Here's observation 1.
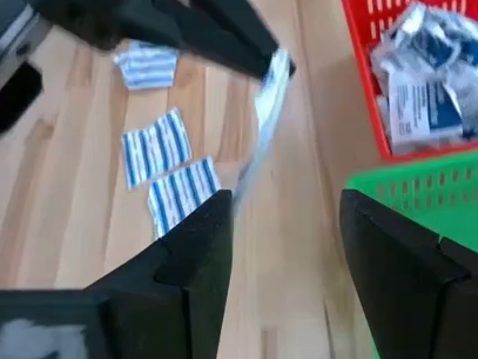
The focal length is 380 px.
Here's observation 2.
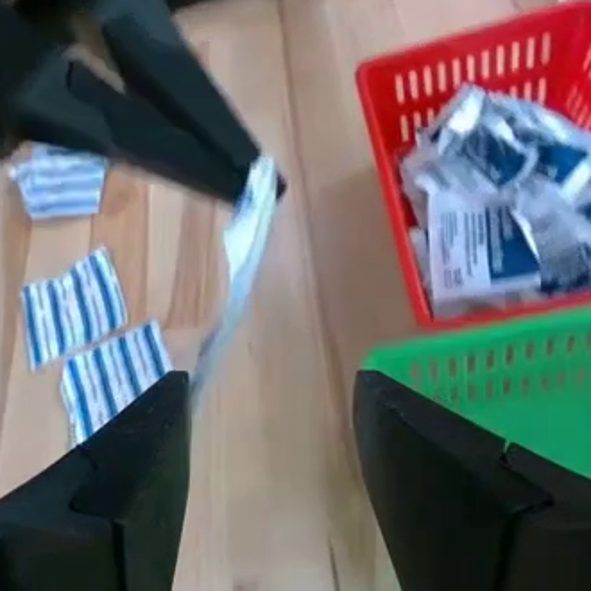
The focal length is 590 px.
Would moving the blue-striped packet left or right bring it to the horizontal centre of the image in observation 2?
Right

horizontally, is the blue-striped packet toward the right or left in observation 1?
Left

